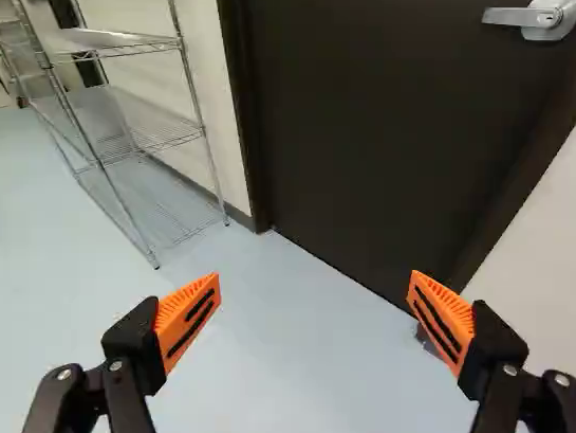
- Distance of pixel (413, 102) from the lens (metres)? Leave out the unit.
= 0.611
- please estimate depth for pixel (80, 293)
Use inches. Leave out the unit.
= 45.5
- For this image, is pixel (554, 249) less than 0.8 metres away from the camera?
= yes
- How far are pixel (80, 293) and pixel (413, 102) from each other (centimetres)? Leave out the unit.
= 147.7
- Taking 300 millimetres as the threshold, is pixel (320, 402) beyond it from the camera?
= yes
